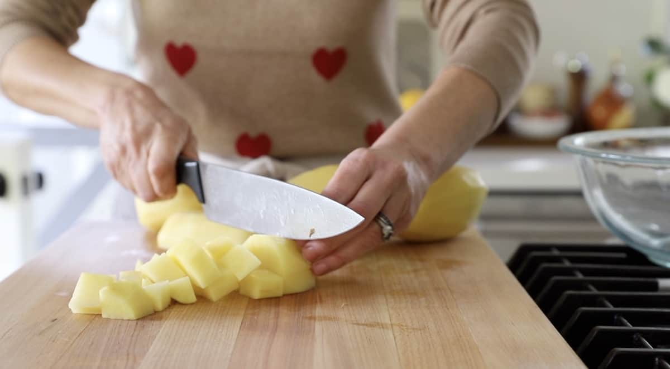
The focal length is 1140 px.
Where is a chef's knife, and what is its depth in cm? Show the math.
Location: (264, 204)
Endpoints: (177, 178), (355, 226)
Span in pixels = sqrt((355 - 177)^2 + (226 - 178)^2) = 184 px
Actual span: about 17.0 cm
Depth = focal length * actual span / span in pixels = 1140 * 17.0 / 184 = 105.3 cm
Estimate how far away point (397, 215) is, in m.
1.051
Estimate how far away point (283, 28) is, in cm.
123.3
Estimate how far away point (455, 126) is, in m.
1.097
